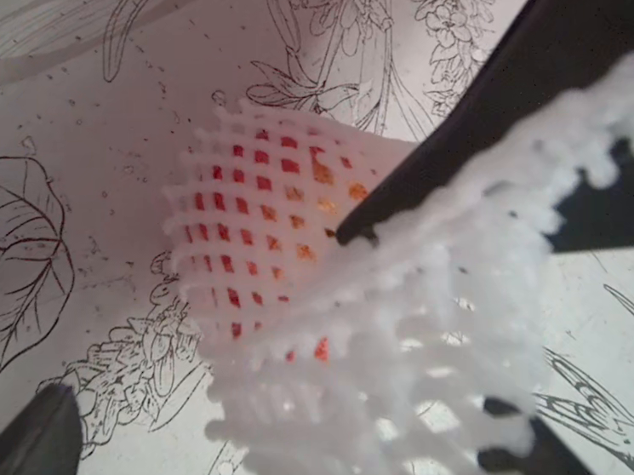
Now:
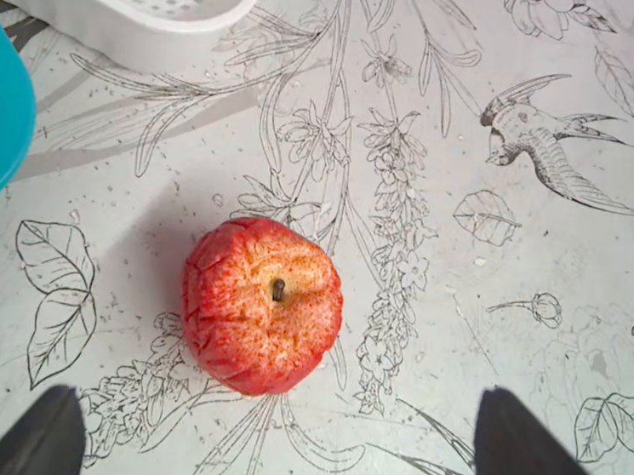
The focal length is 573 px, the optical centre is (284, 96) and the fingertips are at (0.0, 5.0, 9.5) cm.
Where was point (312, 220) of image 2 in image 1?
[349, 108]
